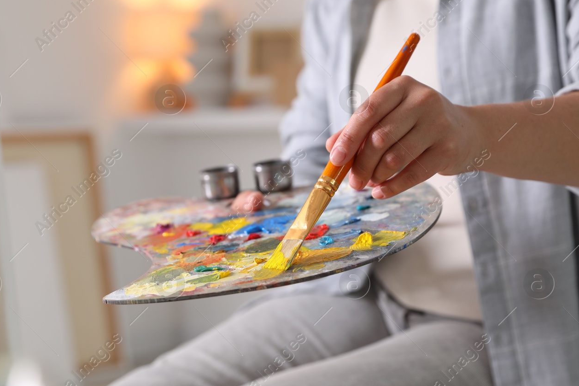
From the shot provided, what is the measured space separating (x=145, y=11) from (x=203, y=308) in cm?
122

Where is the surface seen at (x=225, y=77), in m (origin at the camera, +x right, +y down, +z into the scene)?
(-0.25, -0.46, 2.21)

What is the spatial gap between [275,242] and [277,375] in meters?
0.26

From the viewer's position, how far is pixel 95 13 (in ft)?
7.08

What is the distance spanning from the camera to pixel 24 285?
6.20 feet

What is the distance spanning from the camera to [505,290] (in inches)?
31.0

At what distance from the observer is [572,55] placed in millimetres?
777

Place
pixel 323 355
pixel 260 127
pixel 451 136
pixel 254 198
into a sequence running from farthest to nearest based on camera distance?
pixel 260 127
pixel 323 355
pixel 254 198
pixel 451 136

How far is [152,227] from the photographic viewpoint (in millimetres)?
717

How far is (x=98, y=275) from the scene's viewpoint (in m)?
2.14

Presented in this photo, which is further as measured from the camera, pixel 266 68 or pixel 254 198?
pixel 266 68

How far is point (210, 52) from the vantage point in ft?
7.08

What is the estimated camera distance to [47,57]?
2.03m

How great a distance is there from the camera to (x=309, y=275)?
1.54 feet

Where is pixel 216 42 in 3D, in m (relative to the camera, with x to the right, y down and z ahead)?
(-0.29, -0.59, 2.17)

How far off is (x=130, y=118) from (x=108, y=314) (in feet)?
2.57

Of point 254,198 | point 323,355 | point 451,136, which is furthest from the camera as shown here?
point 323,355

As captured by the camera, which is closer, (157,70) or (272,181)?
(272,181)

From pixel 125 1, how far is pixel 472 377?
2.00 meters

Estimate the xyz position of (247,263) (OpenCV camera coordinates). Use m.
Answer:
(-0.04, 0.07, 0.53)

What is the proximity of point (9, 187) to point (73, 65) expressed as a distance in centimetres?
56

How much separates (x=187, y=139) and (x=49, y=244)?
67cm

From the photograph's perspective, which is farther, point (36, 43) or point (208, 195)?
point (36, 43)
